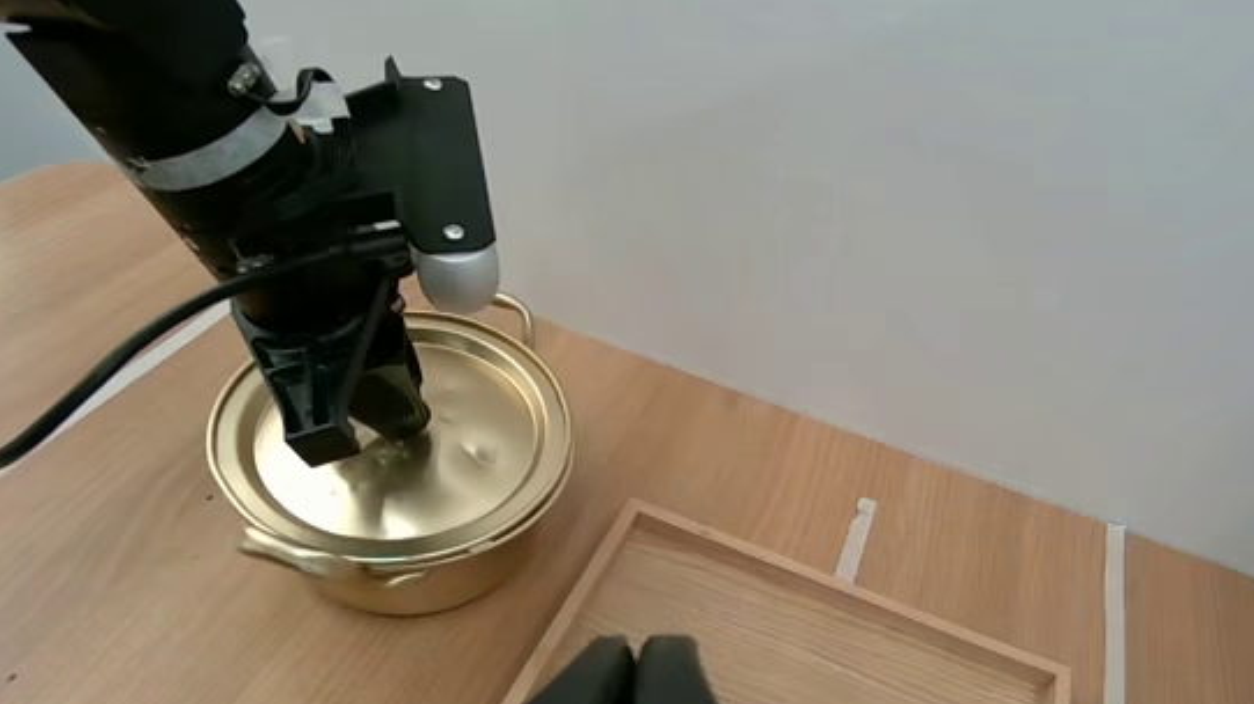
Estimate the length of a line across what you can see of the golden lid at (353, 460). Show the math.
Actual size ≈ 16.5 cm
Endpoints: (232, 501), (562, 392)
Size in the image = √((562 - 232)² + (501 - 392)²) = 348 px
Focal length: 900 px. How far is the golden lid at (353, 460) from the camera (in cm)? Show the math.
Depth = focal length · actual size / size in the image = 900 · 16.5 / 348 = 42.7 cm
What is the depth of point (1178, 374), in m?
0.514
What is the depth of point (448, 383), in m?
0.480
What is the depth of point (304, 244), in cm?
31.5
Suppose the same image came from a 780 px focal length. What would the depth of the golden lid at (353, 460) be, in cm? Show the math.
Depth = focal length · actual size / size in the image = 780 · 16.5 / 348 = 37.0 cm
